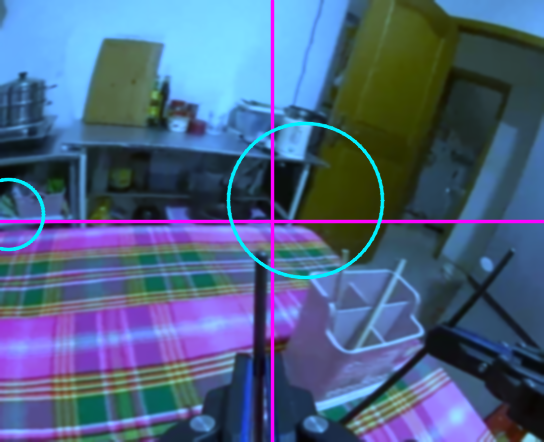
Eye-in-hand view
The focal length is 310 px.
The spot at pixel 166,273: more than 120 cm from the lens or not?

No

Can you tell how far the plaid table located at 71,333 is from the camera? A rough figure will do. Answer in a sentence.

From where the picture was taken, the plaid table located at 71,333 is about 33 cm away.

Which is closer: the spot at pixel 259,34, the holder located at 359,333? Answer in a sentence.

Checking the spot at pixel 259,34 against the holder located at 359,333, the one with less depth is the holder located at 359,333.

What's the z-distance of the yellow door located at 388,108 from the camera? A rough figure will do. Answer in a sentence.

The distance from the camera to the yellow door located at 388,108 is 167 cm.

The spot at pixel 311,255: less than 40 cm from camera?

No

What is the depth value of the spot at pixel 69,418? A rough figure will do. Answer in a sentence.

Seen from the camera, the spot at pixel 69,418 lies at a depth of 23 cm.

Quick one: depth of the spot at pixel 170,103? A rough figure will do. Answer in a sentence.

From the viewpoint of this photo, the spot at pixel 170,103 is 147 cm away.

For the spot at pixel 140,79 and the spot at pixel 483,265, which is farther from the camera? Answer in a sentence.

Between the spot at pixel 140,79 and the spot at pixel 483,265, the one lying at greater depth is the spot at pixel 140,79.

